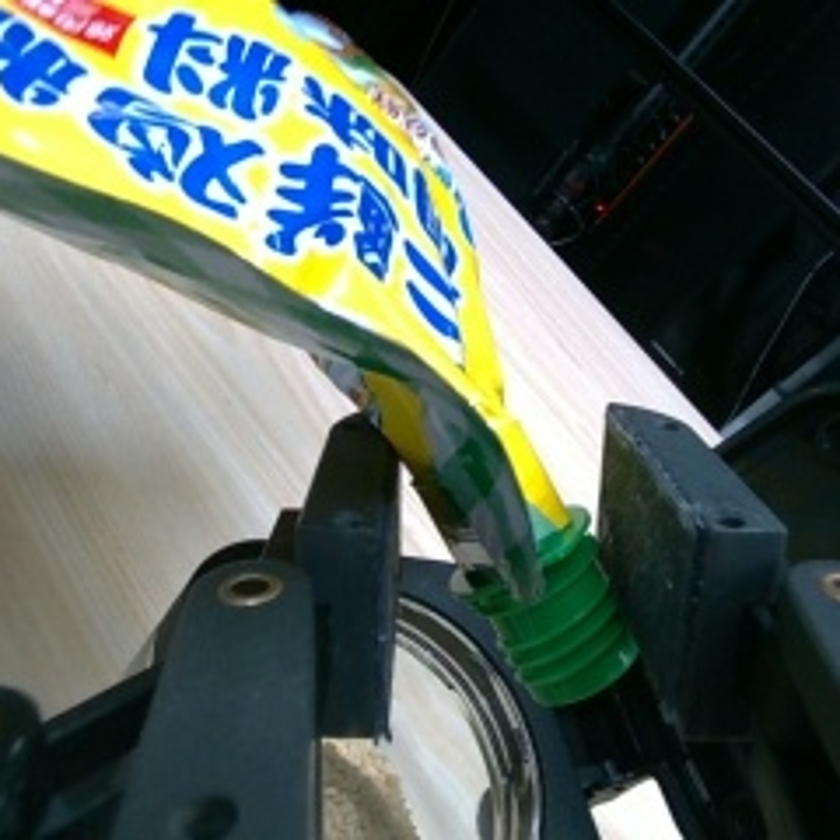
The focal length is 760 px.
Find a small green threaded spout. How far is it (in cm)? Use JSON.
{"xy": [568, 642], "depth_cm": 9.3}
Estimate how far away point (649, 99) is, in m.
1.97
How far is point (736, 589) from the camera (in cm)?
7.5
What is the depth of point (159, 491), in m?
0.23
